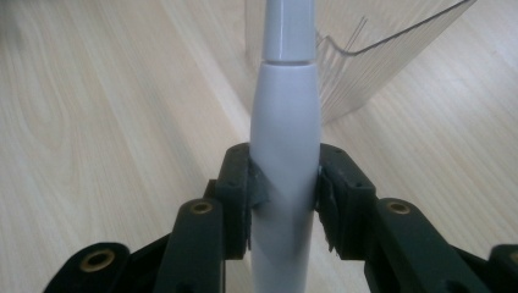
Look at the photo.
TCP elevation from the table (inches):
3.8
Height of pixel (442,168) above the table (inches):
0.0
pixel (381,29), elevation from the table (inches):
2.1
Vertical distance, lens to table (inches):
8.0
